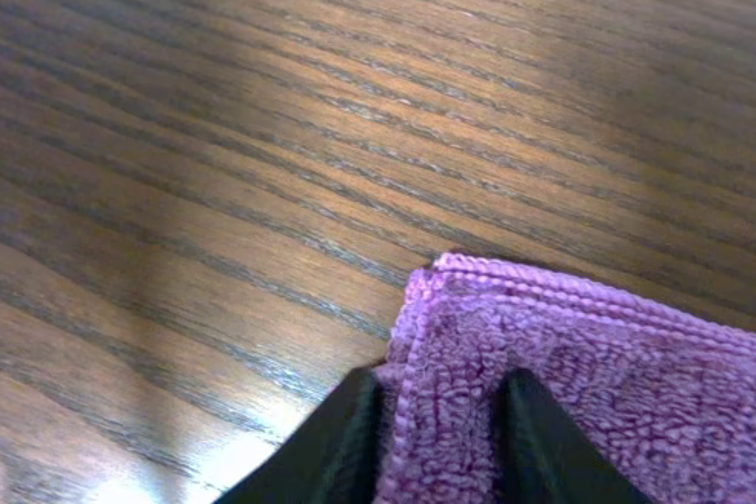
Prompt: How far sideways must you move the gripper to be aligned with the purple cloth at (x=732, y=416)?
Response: Should be 0.055 m right.

